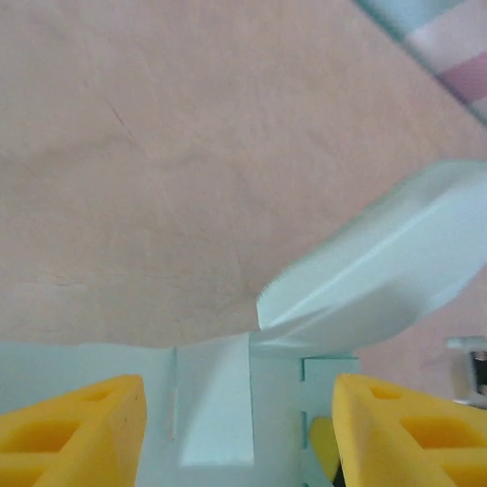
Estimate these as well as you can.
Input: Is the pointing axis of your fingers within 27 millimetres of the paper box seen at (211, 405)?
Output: Nope
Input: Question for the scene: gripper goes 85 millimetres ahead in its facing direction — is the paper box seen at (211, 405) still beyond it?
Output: Nope
